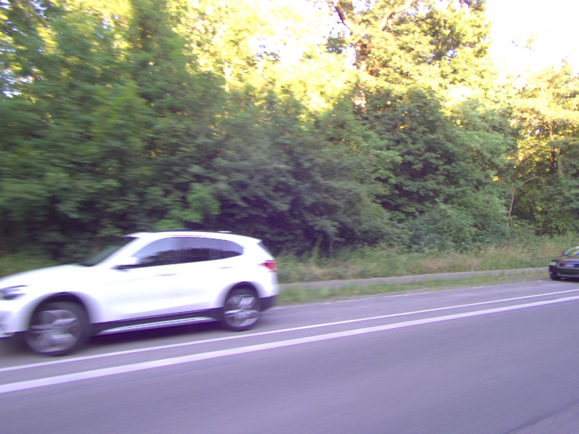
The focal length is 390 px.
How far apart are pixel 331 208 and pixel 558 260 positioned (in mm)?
8571

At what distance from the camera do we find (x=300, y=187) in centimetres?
1421

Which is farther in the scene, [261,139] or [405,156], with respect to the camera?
[405,156]

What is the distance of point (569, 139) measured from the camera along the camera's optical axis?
31.4 meters

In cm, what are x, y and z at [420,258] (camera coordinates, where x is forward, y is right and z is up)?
(1808, 595, -183)

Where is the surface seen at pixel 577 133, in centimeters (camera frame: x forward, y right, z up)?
(3500, 2438, 685)

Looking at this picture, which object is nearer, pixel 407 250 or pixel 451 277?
pixel 451 277

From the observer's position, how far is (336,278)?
12170 mm

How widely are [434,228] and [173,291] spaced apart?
1874cm

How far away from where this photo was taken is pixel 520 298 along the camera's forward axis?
31.6 feet

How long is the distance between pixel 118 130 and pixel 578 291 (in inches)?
523

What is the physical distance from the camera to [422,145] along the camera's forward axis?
22.7 metres

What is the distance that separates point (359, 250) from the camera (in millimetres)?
17298

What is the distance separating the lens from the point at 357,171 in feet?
61.6

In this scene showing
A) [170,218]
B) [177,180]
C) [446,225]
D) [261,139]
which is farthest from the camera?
[446,225]

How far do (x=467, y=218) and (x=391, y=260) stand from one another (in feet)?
24.0

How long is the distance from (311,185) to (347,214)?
11.3ft

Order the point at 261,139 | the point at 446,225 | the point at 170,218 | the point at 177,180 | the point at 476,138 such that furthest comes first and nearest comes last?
the point at 476,138, the point at 446,225, the point at 261,139, the point at 177,180, the point at 170,218

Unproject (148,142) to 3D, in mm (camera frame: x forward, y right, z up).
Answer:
(14915, -5577, 2830)

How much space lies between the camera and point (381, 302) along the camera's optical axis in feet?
29.7

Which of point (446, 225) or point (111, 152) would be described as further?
point (446, 225)

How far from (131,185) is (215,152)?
3.17 m

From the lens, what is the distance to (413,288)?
11629mm
